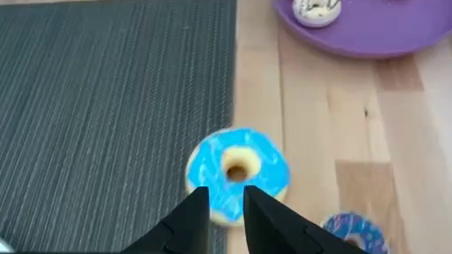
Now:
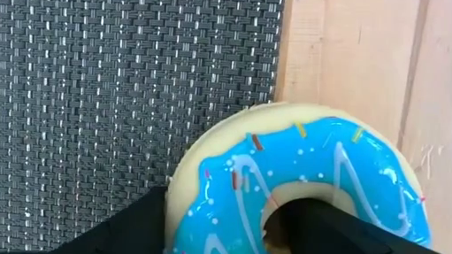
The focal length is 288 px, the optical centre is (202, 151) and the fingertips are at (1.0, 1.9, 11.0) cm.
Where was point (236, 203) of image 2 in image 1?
[211, 153]
